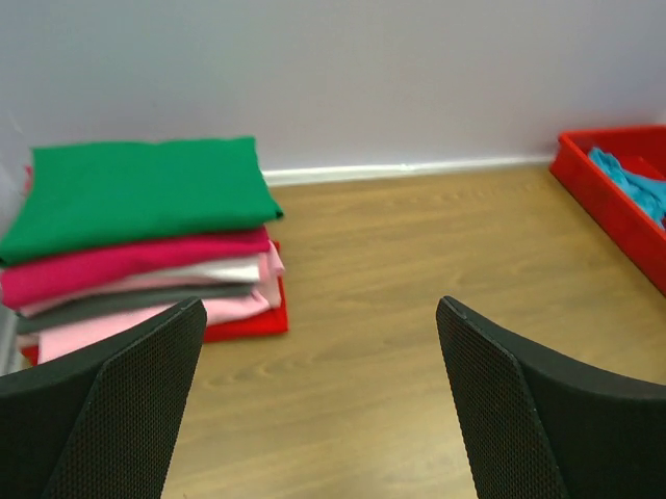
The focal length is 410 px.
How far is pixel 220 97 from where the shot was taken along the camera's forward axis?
22.71 inches

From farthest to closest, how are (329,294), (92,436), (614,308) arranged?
(614,308) > (329,294) > (92,436)

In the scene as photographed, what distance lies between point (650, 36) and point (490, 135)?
29.2 centimetres

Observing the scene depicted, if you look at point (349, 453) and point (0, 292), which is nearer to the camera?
point (0, 292)

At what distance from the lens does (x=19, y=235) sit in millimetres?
358

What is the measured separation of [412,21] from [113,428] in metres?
0.615

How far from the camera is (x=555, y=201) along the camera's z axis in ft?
2.463

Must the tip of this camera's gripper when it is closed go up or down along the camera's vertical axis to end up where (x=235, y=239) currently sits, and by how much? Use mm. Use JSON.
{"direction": "up", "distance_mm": 34}

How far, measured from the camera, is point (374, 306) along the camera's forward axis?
550 millimetres

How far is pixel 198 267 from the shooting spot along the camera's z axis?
420 millimetres

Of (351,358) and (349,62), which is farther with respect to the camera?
(349,62)

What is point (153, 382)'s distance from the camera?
0.107 metres

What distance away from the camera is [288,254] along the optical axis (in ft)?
1.924

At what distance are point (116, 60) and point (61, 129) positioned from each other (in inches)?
5.23

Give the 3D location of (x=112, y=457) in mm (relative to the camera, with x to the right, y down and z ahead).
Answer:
(-49, 45, 88)

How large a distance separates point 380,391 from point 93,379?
42.8 centimetres

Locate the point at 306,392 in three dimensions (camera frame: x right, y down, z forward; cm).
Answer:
(-3.3, 15.7, 46.2)

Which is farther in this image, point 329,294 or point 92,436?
point 329,294

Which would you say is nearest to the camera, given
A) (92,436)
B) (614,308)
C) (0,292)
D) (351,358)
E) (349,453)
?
(92,436)

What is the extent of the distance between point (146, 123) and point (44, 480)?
0.599m

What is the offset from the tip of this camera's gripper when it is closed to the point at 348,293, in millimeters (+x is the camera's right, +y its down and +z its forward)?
(23, 35, 407)

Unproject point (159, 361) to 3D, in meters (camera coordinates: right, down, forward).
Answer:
(-0.048, 0.029, 0.111)

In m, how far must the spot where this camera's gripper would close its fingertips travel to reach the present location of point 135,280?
0.326

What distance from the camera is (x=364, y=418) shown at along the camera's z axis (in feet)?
1.489

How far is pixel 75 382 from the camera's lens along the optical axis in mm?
76

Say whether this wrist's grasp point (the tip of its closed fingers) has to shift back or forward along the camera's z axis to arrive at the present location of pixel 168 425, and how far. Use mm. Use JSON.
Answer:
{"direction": "back", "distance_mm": 33}

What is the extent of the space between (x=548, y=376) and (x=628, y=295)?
68.8 cm
